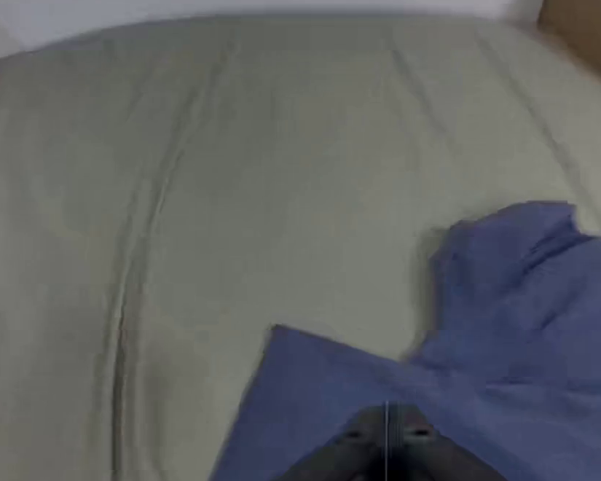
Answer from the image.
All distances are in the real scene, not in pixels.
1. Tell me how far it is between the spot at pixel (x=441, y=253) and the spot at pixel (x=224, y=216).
8.1 inches.
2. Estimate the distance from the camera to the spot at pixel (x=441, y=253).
13.9 inches.
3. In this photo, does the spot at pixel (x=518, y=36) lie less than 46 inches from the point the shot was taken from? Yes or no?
Yes.
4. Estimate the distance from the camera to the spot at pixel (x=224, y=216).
15.7 inches.
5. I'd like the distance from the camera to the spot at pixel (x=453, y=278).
12.5 inches.
